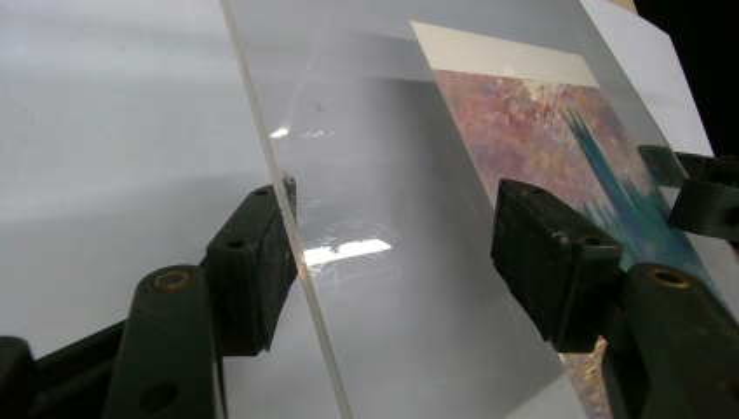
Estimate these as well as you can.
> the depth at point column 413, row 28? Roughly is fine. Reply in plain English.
About 0.14 meters from the camera.
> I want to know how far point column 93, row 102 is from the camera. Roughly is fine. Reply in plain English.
Looks like 0.10 meters.
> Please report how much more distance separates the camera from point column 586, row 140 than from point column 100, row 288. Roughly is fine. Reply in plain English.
by 0.08 meters
